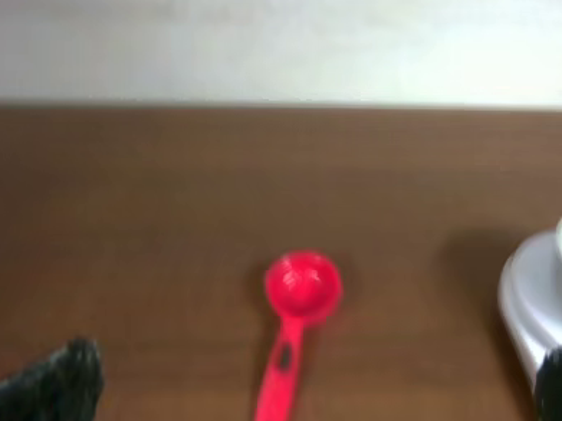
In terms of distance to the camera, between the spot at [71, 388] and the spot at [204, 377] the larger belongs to the spot at [204, 377].
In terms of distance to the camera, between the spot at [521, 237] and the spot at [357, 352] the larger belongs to the spot at [521, 237].
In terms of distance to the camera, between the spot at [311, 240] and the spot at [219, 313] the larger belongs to the spot at [311, 240].
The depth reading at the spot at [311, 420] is 310 millimeters.
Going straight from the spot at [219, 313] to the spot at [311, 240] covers 112 millimeters.
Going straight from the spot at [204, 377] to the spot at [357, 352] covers 112 millimeters.
